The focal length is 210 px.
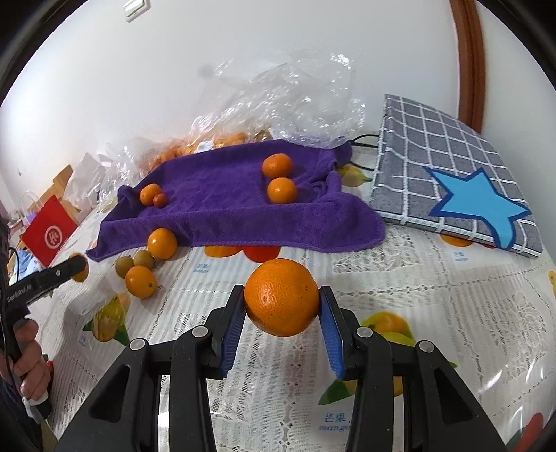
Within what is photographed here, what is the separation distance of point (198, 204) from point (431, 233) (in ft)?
0.936

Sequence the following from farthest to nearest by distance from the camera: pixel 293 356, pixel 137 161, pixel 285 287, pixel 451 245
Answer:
pixel 137 161
pixel 451 245
pixel 293 356
pixel 285 287

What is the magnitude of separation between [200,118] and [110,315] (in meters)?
0.476

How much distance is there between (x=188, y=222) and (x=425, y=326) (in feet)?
0.748

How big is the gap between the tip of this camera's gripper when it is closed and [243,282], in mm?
56

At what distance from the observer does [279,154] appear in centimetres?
28.4

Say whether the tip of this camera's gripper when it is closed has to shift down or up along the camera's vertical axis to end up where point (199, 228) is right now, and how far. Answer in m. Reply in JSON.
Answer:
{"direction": "up", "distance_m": 0.045}

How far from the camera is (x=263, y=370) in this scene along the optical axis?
0.384 feet

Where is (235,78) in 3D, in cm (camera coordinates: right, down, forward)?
(-11.1, -37.2, 39.7)

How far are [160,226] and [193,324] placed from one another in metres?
0.120

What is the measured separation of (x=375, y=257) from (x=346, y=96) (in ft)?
0.832

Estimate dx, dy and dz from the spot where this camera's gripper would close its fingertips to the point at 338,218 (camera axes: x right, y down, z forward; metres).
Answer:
(0.045, -0.052, 0.042)

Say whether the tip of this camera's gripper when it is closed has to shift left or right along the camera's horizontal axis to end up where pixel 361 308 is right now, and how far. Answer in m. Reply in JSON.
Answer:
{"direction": "right", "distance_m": 0.056}

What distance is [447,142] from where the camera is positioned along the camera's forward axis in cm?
24.4

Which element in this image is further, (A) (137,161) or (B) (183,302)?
(A) (137,161)

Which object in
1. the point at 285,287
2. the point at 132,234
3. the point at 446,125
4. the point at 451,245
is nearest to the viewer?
the point at 285,287

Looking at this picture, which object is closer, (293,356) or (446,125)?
(293,356)

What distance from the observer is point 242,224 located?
0.195 m

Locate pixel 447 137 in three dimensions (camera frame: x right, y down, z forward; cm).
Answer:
(27.3, -16.3, 24.7)

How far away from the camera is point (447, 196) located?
0.185m

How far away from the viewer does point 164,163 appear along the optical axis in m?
0.380

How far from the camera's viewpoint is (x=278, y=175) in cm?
28.3

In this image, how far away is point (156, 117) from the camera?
1.570ft

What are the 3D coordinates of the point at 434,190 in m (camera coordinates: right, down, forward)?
(0.174, -0.053, 0.196)

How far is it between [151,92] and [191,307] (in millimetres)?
613

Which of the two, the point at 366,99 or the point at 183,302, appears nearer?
the point at 183,302

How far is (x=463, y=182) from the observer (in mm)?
197
